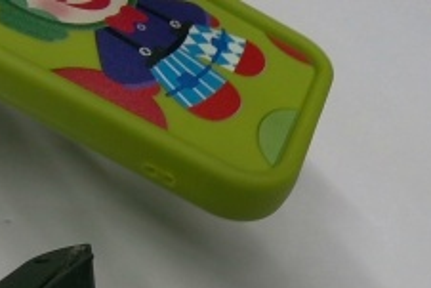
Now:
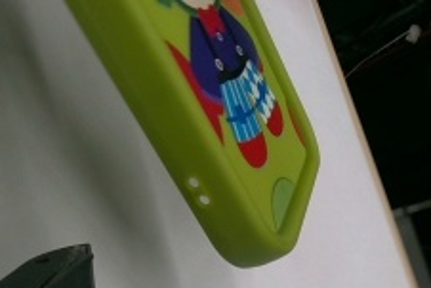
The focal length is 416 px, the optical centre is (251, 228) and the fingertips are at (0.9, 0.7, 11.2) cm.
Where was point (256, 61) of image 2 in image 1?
[205, 21]
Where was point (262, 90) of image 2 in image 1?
[220, 43]
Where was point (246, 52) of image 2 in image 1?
[187, 20]
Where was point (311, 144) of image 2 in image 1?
[318, 58]
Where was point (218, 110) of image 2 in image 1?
[152, 92]
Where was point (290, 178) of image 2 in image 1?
[289, 105]
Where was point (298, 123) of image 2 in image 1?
[292, 46]
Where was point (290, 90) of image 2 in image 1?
[268, 22]
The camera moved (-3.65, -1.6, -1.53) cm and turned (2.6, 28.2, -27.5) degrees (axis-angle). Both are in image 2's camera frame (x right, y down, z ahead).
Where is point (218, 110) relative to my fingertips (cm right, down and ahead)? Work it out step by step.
In image 1: (152, 92)
Lens distortion: small
With the camera's turn undone = (152, 92) rotated by (-2.6, -28.2, 27.5) degrees = (-4, -8)
Parallax in x = -4 - 218 = -222 px
Pixels from centre = -4 - 251 = -255 px
Depth = (focal length * move right - pixels from centre * move ahead) / parallax = (416 * (-3.65) - (-255) * (-1.53)) / (-222) = (-1518.4 - 390.15) / (-222) = -1908.55 / (-222) = 8.6 cm
Right of the camera = (x - centre x) * depth / focal length = (218 - 251) * 8.6 / 416 = -0.7 cm
Down from the camera = (y - centre y) * depth / focal length = (110 - 228) * 8.6 / 416 = -2.4 cm
From the fingertips = (right, down, depth) - fingertips = (-0.7, -2.4, 8.6) - (0.9, 0.7, 11.2) = (-1.6, -3.1, -2.6) cm
Between the fingers? no
